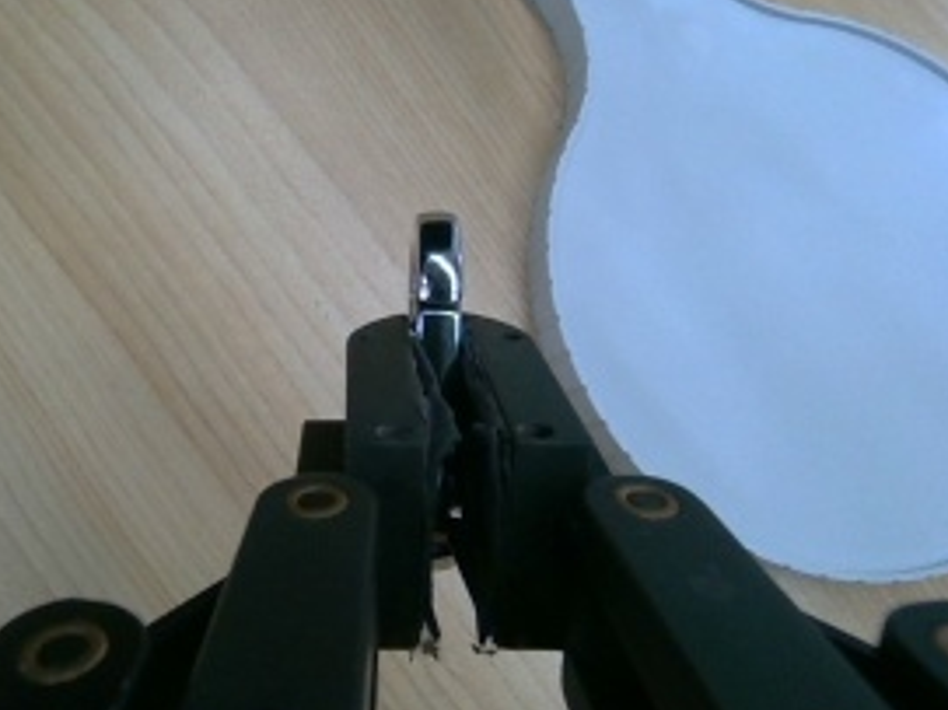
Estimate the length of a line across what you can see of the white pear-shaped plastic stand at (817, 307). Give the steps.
Actual span ≈ 17.1 cm
Edge pixels: (765, 4), (865, 580)
Apparent span = √((865 − 765)² + (580 − 4)²) = 585 px
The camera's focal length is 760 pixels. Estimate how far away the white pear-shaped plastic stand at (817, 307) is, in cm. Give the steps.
Depth = focal length × actual span ÷ apparent span = 760 × 17.1 ÷ 585 = 22.2 cm
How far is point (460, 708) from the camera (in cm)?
19.1
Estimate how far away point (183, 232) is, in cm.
21.1
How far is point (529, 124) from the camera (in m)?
0.230
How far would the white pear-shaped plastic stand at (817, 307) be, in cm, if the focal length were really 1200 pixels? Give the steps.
Depth = focal length × actual span ÷ apparent span = 1200 × 17.1 ÷ 585 = 35.1 cm
